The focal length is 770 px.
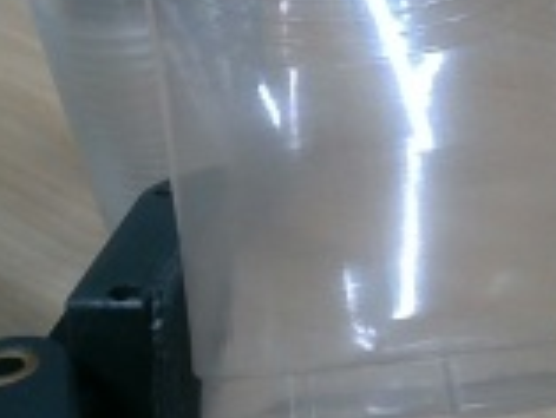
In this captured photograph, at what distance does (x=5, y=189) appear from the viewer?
1.046 ft

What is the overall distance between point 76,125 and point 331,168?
0.197m

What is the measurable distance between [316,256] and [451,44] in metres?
0.023

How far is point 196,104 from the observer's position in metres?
0.077

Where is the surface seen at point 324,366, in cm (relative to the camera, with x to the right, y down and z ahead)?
(0.4, 1.4, 7.1)

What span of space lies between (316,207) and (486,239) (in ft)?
0.053

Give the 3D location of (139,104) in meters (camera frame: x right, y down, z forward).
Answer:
(-0.041, -0.032, 0.237)

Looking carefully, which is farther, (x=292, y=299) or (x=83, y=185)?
(x=83, y=185)

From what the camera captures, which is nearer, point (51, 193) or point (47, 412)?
point (47, 412)

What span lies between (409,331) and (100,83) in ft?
0.603

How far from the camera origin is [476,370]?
0.231ft

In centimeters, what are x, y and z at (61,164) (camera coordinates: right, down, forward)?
(-9.0, -1.9, 32.9)

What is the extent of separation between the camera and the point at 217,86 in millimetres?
75

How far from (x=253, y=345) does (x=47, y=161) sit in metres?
0.277

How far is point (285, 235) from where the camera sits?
2.85 inches

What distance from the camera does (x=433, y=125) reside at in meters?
0.070

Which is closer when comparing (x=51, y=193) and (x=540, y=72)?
(x=540, y=72)

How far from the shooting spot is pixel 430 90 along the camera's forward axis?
7.0cm

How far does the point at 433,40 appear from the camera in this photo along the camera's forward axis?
0.070 m

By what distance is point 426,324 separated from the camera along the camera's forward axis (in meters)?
0.070

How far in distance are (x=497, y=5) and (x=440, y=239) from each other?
23mm
